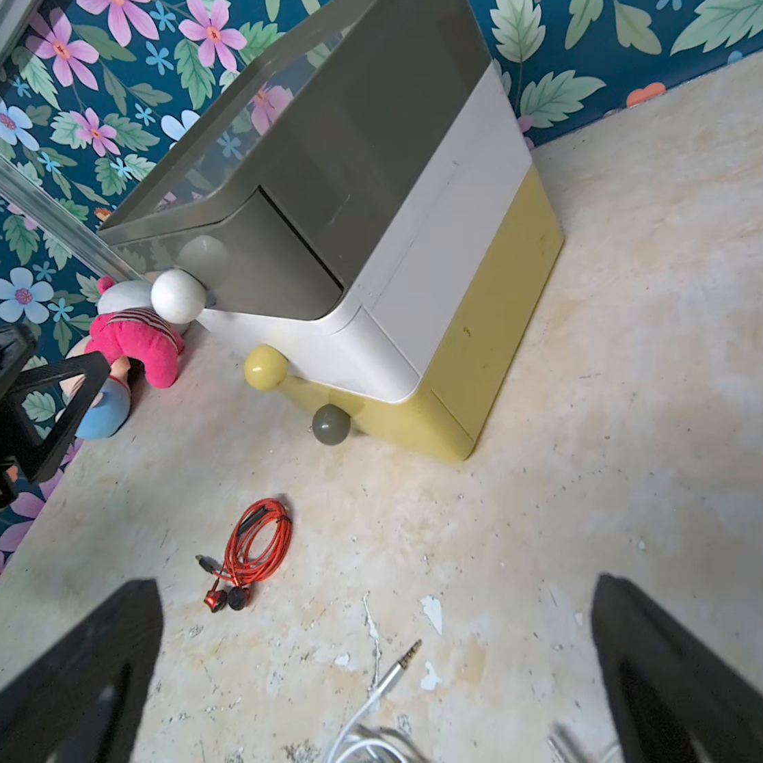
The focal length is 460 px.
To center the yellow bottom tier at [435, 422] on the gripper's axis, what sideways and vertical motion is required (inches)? 1.6 right / 2.9 down
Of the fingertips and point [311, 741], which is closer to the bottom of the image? Point [311, 741]
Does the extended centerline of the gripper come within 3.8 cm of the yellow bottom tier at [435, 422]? No
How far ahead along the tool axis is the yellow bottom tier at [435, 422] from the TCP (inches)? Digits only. 6.4
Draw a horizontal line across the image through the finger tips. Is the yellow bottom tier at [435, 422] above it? Yes
